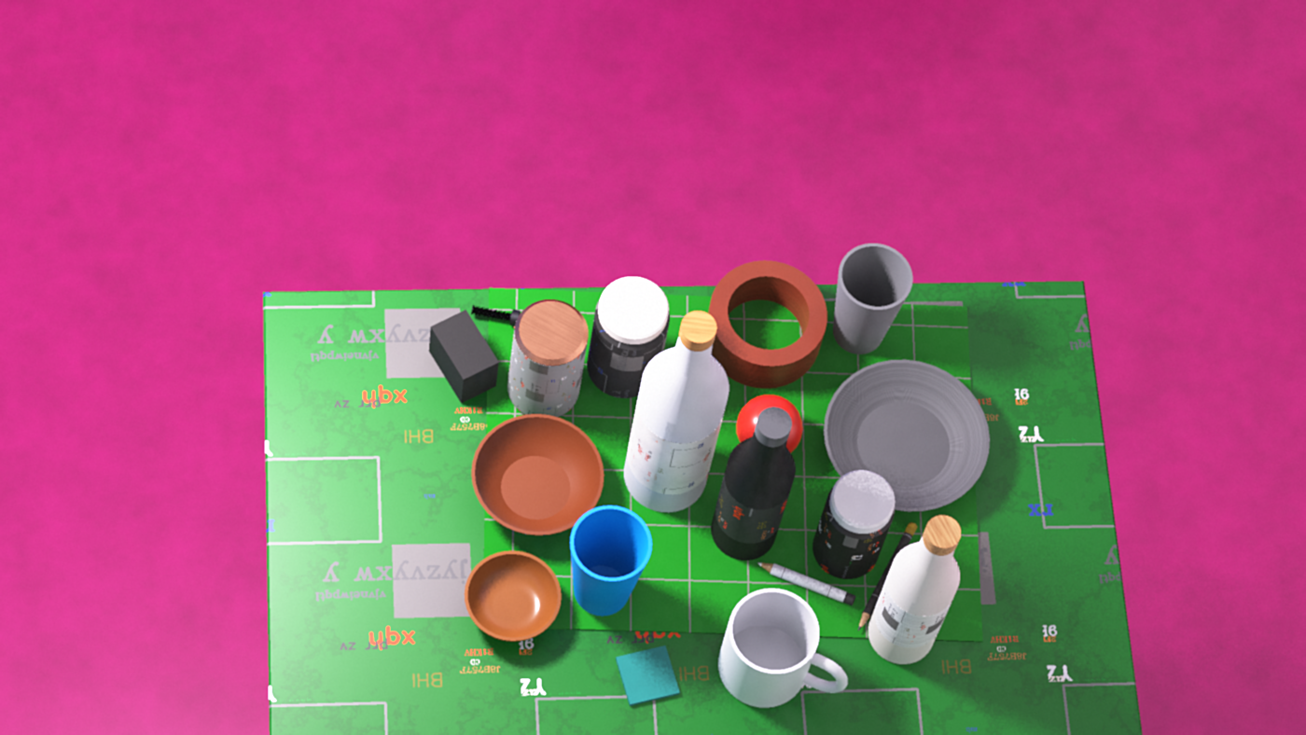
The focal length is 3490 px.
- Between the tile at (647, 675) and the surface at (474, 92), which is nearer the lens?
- The tile at (647, 675).
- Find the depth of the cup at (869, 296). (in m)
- 3.26 metres.
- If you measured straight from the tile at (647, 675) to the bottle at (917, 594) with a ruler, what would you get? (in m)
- 0.27 metres.
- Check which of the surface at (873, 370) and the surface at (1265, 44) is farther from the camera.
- The surface at (1265, 44).
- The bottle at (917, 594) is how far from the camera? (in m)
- 3.00 metres.
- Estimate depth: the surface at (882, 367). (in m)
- 3.24 metres.
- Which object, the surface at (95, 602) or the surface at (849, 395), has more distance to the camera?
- The surface at (95, 602).
